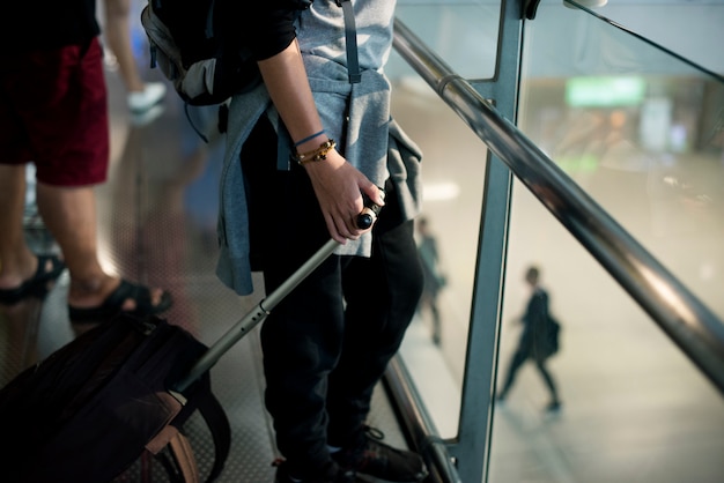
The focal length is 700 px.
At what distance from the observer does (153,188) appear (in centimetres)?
316

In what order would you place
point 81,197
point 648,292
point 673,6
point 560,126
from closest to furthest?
point 648,292 → point 673,6 → point 81,197 → point 560,126

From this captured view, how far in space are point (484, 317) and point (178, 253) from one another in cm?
153

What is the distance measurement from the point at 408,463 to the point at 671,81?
1044 millimetres

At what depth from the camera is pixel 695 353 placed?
62 cm

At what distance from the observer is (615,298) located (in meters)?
5.62

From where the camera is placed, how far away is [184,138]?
12.4 feet

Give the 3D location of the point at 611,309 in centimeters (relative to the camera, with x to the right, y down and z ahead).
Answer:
(208, 57, 582)

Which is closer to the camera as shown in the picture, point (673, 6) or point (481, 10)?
point (673, 6)

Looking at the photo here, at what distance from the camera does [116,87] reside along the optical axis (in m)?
4.50

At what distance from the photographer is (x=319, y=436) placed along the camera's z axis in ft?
4.86

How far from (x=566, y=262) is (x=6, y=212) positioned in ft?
16.5

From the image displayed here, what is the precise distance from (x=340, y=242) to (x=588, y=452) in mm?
1669

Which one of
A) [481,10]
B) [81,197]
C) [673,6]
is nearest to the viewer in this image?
[673,6]

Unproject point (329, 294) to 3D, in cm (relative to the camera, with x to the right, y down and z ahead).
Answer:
(-6, 10, 130)

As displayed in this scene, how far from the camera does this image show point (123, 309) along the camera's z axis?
2264mm

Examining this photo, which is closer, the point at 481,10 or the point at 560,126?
the point at 481,10

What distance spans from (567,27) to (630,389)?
11.1 ft

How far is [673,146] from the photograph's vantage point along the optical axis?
2.21 m

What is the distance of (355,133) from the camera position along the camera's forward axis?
46.8 inches

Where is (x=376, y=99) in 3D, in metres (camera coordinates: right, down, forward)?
(0.02, -0.24, 1.19)

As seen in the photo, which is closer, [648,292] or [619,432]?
[648,292]

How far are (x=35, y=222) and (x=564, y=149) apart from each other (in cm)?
209
